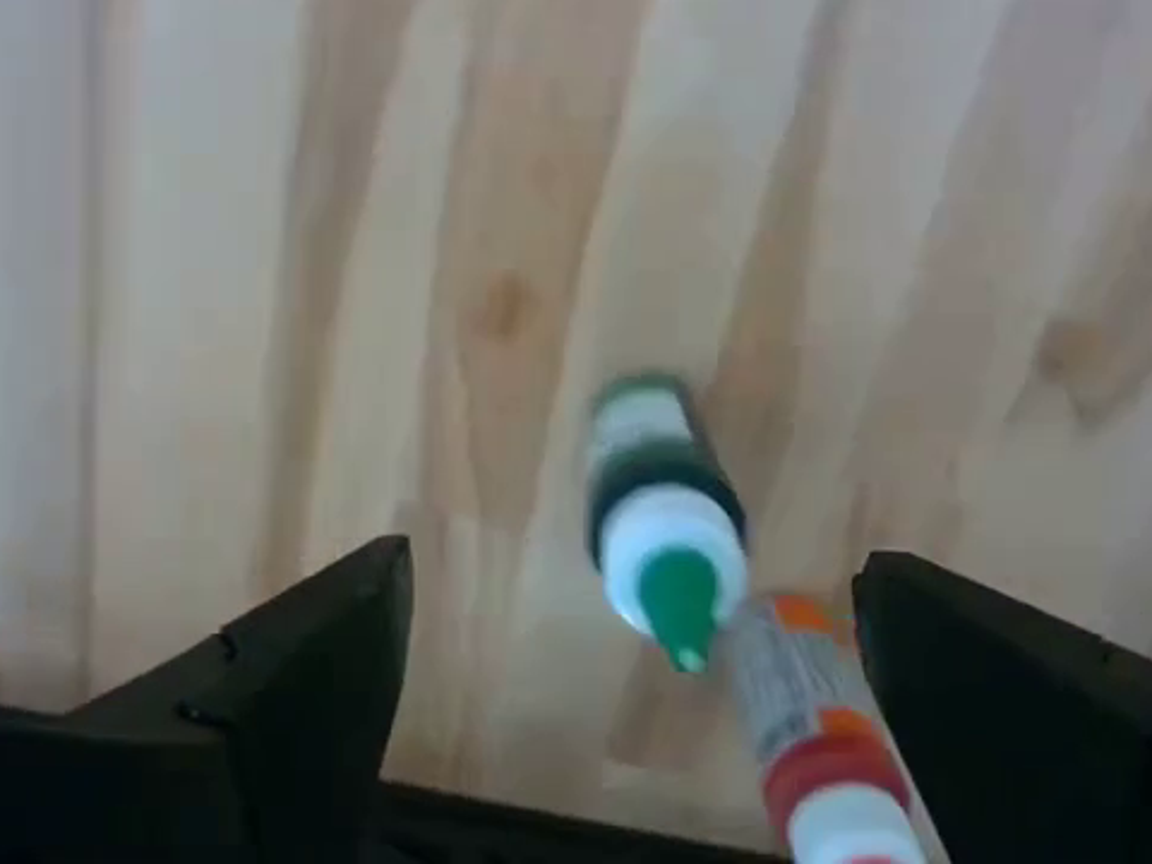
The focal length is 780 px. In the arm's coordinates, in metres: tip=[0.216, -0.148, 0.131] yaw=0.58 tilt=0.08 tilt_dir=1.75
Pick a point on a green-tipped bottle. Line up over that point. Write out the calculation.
Green-tipped bottle: at (654, 519)
Spot straight below the gripper: (604, 432)
Gap right in the picture ≈ 0.008 m
Gap up in the picture ≈ -0.006 m
Picture right, in the arm's axes = (cos(yaw), sin(yaw)) = (cos(0.58), sin(0.58)) = (0.836, 0.548)
Picture up, in the arm's axes = (-sin(yaw), cos(yaw)) = (-0.548, 0.836)
Move = gap right × picture right + gap up × picture up = 0.008 × (0.836, 0.548) + (-0.006) × (-0.548, 0.836) = (0.010, -0.001) m
New position = tip + move = (0.216, -0.148) + (0.010, -0.001) = (0.226, -0.149) m
Distance to move = √(0.010² + (-0.001)²) = 0.010 m
Lined up before moving (within 0.02 m)? 0.010 < 0.02, so yes
